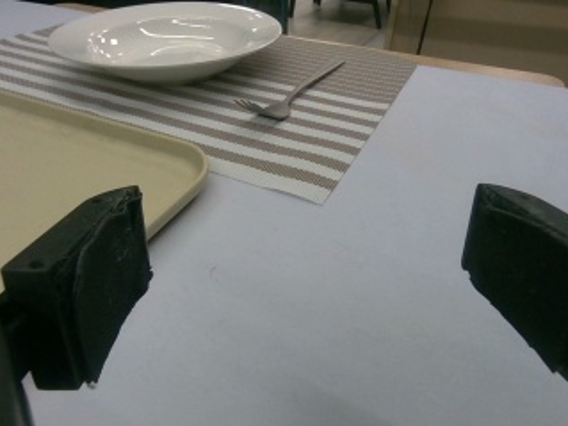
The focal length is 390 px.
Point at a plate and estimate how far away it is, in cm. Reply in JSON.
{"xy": [168, 43], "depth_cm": 41.8}
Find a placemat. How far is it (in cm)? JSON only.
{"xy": [291, 155], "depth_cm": 26.1}
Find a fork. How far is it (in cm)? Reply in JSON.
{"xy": [275, 111], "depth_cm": 31.2}
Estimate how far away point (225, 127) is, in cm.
29.1
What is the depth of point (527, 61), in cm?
131.7
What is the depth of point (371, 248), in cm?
19.5
